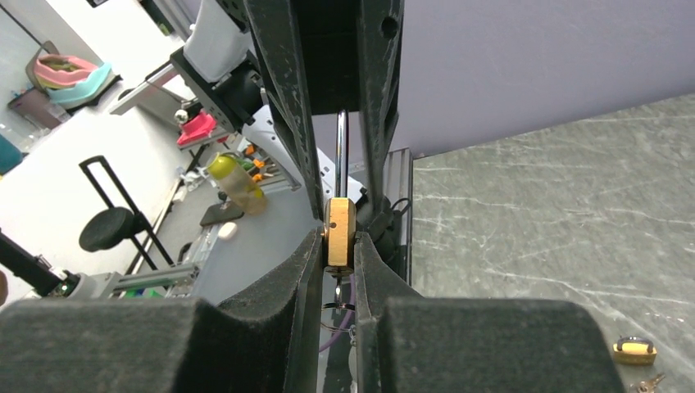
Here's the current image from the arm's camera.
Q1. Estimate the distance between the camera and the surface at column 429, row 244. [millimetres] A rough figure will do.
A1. 623

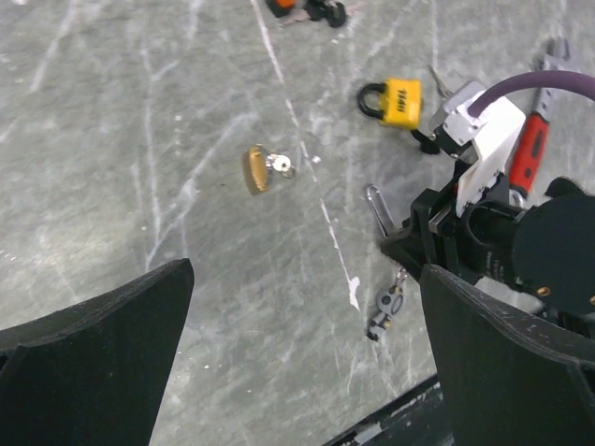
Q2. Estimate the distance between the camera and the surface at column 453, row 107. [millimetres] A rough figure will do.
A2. 239

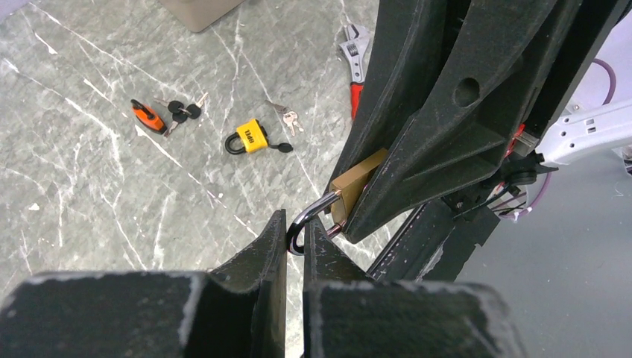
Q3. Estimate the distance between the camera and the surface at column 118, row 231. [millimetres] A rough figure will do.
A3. 468

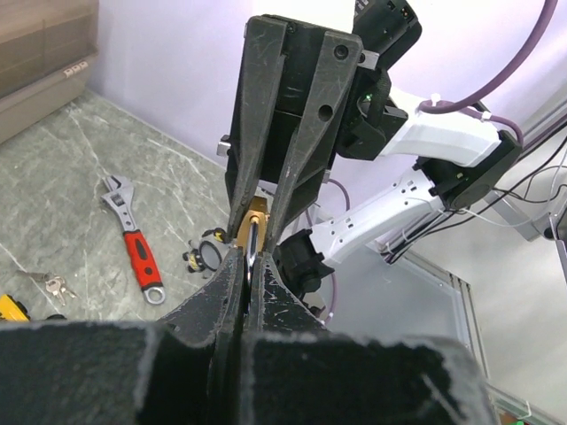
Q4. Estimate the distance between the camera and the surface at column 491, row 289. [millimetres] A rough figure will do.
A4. 1160

